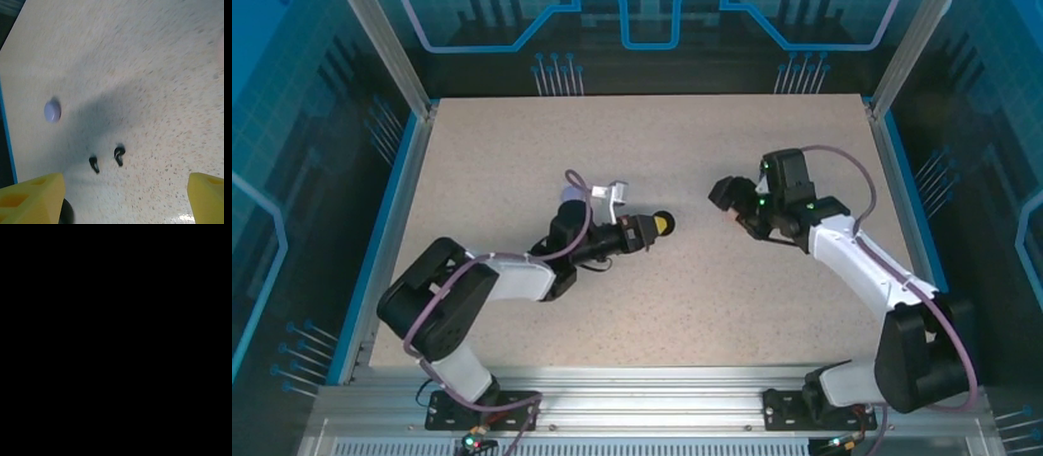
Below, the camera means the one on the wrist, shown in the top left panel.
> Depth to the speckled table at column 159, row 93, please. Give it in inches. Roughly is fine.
9 in or so.
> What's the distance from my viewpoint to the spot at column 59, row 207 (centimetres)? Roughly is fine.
Its depth is about 9 cm.
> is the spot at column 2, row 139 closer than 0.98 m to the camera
yep
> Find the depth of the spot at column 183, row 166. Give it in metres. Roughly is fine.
Its depth is about 0.22 m.
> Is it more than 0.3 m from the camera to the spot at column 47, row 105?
yep
